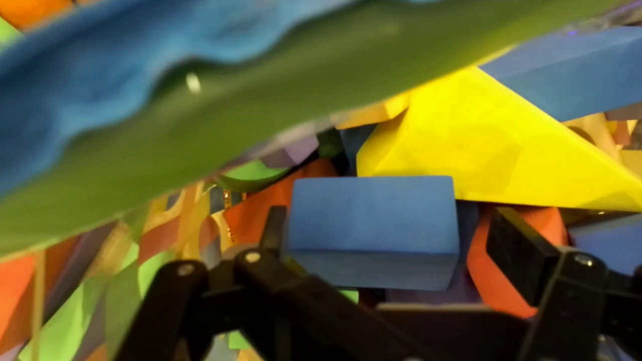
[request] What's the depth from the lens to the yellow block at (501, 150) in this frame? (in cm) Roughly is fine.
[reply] 17cm
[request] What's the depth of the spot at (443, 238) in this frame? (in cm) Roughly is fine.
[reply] 16cm
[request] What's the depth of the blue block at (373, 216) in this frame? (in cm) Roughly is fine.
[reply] 17cm
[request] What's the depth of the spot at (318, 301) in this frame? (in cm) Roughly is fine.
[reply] 9cm
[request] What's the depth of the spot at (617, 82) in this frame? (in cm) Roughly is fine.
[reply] 19cm
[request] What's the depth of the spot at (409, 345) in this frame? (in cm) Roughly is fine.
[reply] 7cm
